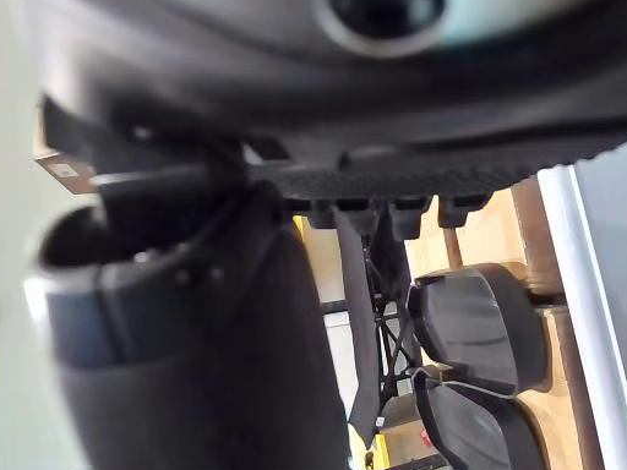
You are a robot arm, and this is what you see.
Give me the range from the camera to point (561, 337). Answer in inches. roughly 12.9 inches
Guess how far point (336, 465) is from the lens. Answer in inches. roughly 3.0 inches
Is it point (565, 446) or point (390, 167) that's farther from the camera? point (565, 446)
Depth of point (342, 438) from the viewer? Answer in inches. roughly 3.2 inches
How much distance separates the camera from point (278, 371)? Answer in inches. roughly 2.6 inches
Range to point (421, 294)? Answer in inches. roughly 22.3 inches
